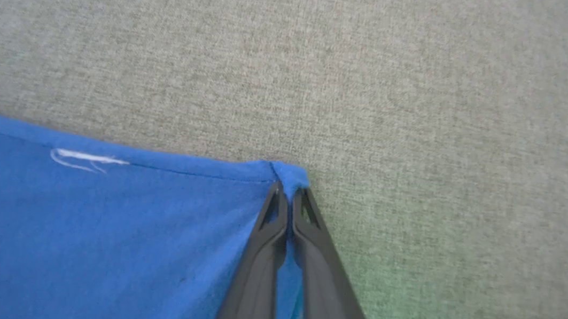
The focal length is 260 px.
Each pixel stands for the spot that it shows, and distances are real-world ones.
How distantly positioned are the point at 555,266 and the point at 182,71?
0.588 ft

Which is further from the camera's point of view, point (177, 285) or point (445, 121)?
point (445, 121)

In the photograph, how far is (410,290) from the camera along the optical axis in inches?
3.68

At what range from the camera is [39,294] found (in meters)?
0.086

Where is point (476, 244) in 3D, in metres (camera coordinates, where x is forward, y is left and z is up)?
(0.100, -0.078, -0.034)

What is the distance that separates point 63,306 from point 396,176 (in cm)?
12.9

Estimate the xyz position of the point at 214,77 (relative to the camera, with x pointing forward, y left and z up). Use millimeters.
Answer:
(115, 30, 35)

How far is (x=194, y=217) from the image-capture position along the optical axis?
0.313ft

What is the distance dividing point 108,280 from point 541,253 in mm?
170

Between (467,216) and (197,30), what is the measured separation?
0.464 feet

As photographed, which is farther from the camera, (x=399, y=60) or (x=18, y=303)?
(x=399, y=60)

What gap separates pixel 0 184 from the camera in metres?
0.095

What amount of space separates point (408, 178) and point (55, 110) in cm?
14.6

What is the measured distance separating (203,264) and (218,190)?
0.027m

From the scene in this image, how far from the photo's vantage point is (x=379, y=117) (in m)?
0.114

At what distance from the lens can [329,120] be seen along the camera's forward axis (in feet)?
0.367

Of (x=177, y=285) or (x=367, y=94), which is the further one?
(x=367, y=94)

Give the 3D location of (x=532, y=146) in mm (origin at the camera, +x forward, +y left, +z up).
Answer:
(115, -114, 6)

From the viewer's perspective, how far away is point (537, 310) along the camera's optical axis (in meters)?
0.095

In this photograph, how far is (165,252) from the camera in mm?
92

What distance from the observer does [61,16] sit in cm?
12.3
